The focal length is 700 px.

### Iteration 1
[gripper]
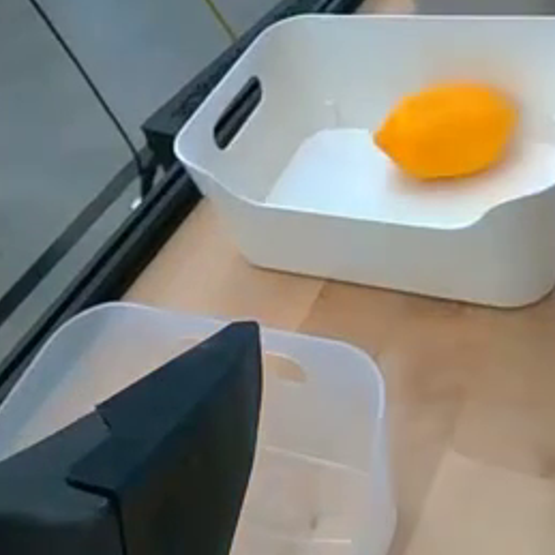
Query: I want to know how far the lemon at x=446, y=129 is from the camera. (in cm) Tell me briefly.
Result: It's 37.7 centimetres away.

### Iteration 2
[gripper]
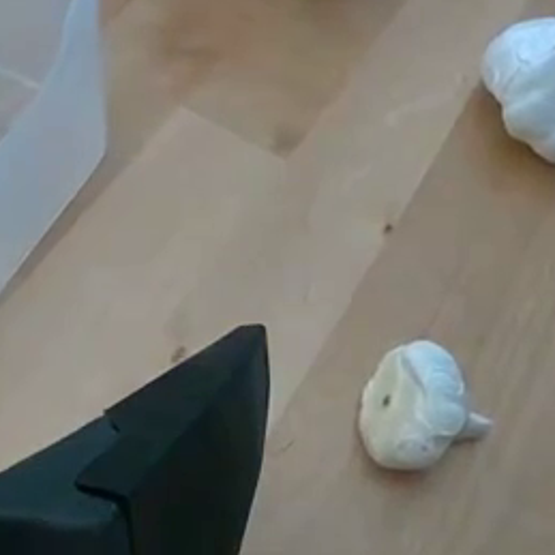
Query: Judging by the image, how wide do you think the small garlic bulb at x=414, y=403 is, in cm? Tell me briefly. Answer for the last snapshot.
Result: I'd estimate 3.4 centimetres.
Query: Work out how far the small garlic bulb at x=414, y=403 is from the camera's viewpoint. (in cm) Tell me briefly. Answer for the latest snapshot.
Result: Somewhere near 19.3 centimetres.
